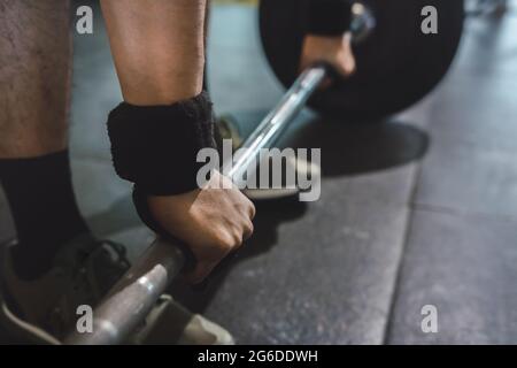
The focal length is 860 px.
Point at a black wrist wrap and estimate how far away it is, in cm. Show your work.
Pixel: (161, 144)
Endpoints: (114, 163), (213, 122)
Span in the image = √((213 − 114)² + (163 − 122)²) = 107 px
Physical span ≈ 8.8 cm
Distance = focal length × physical span / span in the image = 860 × 8.8 / 107 = 70.7 cm
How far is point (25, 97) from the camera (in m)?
0.865
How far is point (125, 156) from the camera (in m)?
0.706
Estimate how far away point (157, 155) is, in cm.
70.1
